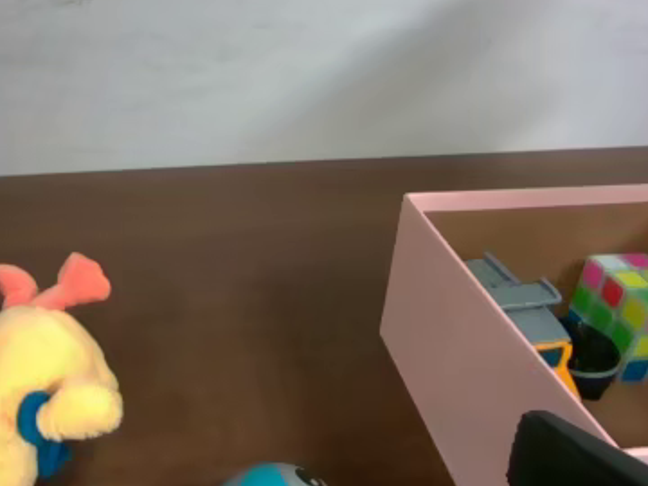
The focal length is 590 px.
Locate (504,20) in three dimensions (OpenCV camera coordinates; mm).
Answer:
(185, -232, 637)

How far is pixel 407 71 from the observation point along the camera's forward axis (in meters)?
0.632

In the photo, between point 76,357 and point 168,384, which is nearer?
point 76,357

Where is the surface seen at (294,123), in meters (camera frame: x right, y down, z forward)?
(-0.034, -0.127, 0.623)

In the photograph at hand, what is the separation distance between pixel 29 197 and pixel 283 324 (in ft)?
0.984

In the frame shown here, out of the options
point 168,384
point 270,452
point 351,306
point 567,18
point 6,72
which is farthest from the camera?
point 567,18

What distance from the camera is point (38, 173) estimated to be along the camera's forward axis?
569mm

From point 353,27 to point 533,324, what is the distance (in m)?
0.394

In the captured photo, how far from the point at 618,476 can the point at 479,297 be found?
19.9cm

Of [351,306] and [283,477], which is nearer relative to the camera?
[283,477]

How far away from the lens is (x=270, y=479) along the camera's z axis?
0.224 meters

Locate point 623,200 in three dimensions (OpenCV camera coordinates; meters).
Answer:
(0.182, -0.026, 0.387)

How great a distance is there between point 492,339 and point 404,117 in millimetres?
430

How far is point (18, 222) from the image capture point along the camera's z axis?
1.582 ft

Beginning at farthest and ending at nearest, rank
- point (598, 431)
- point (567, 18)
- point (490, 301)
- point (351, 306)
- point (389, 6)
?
1. point (567, 18)
2. point (389, 6)
3. point (351, 306)
4. point (490, 301)
5. point (598, 431)

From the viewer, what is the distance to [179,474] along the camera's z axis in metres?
0.284

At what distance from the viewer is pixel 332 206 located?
21.82 inches

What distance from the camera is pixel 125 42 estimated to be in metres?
0.536

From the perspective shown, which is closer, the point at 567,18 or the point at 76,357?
the point at 76,357

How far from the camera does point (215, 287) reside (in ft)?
1.401

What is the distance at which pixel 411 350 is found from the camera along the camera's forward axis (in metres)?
0.348

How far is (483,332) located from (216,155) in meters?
0.414

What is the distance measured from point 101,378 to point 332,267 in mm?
226
